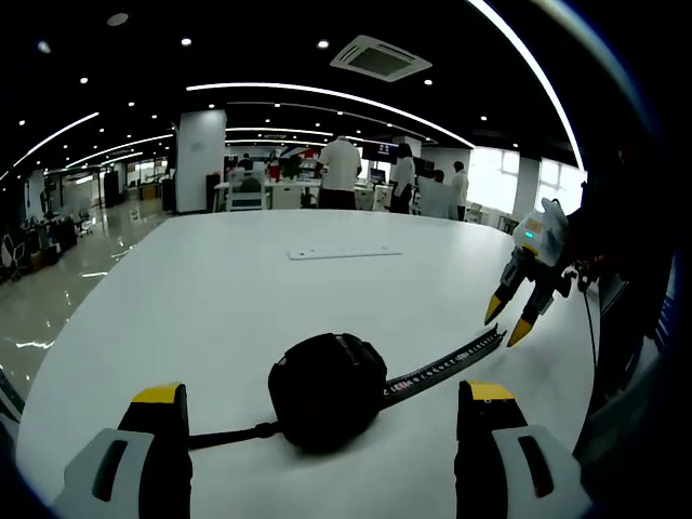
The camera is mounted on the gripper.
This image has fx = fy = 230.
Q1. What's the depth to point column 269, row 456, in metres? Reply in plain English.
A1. In camera coordinates, point column 269, row 456 has a depth of 0.129 m.

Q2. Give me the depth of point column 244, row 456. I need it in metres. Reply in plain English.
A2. Point column 244, row 456 lies at roughly 0.124 m from the camera.

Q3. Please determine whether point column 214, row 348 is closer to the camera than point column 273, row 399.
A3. No

